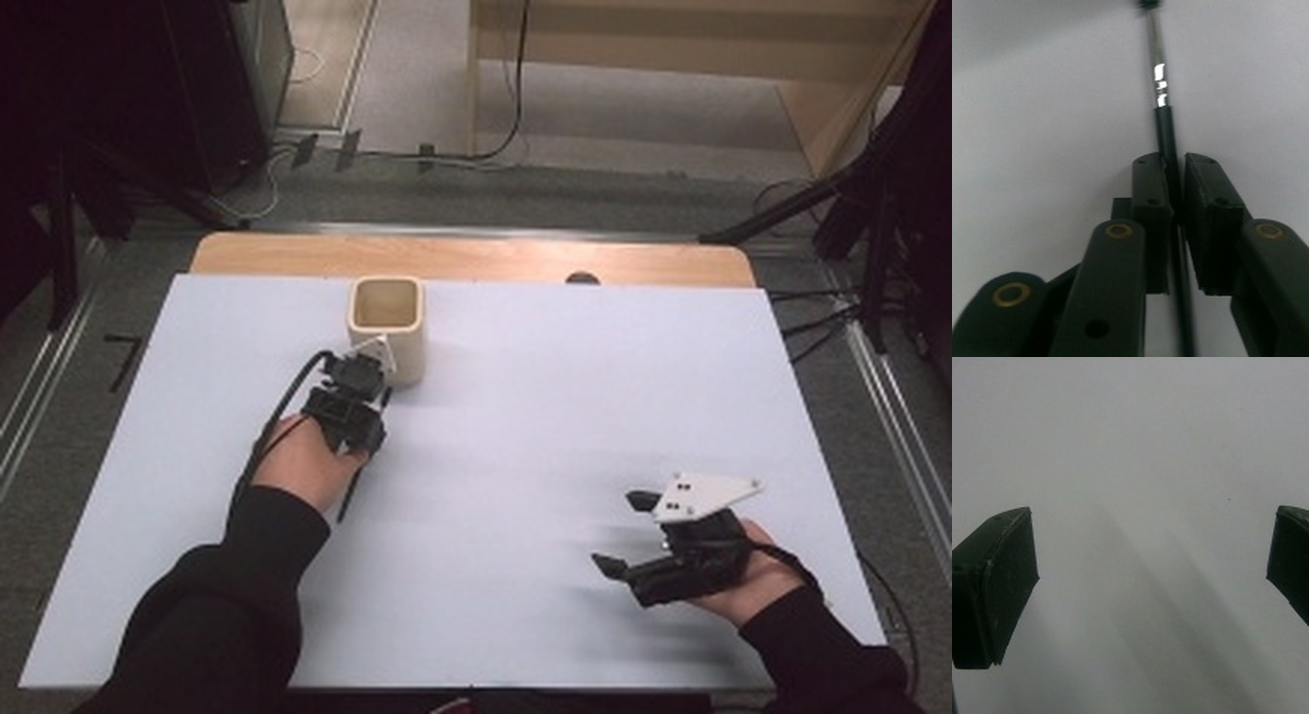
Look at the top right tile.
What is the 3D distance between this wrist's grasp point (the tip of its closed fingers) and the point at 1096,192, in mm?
25

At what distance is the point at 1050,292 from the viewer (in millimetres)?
61

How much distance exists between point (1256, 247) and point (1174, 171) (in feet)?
0.14

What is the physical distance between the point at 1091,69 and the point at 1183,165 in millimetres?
44

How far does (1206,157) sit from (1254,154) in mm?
17

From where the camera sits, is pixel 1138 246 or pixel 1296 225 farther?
pixel 1296 225

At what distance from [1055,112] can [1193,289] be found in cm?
7.9

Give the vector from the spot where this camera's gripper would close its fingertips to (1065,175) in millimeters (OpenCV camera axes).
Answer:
(-36, -3, 2)

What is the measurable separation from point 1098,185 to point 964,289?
2.51 inches

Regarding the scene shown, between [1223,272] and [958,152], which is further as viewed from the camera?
[958,152]

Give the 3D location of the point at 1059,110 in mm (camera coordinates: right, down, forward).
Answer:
(-24, -23, 110)

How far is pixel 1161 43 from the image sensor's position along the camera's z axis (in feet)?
0.34

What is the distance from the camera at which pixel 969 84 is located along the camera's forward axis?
0.11 meters

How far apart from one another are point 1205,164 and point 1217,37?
44mm

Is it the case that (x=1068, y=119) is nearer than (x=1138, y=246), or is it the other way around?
(x=1138, y=246)

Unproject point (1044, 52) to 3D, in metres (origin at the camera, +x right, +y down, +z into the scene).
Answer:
(-0.028, -0.041, 0.107)

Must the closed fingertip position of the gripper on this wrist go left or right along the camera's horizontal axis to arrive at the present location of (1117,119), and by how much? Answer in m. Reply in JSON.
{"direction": "left", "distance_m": 0.018}

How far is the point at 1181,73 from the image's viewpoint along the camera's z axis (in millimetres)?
106

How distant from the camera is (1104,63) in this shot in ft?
0.35

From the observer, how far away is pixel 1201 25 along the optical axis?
104 mm

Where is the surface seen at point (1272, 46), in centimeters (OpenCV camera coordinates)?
(4.7, -4.3, 10.4)

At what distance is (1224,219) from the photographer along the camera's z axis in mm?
74

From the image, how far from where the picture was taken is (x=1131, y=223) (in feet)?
0.24

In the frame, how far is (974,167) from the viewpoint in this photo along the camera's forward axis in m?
0.11

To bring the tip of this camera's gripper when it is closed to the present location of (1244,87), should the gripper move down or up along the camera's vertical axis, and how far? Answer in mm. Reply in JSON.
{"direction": "up", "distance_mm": 32}
